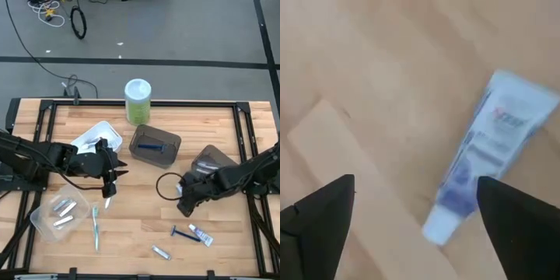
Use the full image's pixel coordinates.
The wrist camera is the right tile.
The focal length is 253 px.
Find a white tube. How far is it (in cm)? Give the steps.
Location: (485, 152)
Opposite edges: (426, 218), (530, 82)
Span in the image = √((530 − 426)² + (218 − 82)²) = 171 px
Physical span ≈ 9.4 cm
Depth = focal length × physical span / span in the image = 253 × 9.4 / 171 = 13.9 cm
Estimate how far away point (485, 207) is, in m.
0.097
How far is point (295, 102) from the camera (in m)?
0.180
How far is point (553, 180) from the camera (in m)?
0.138
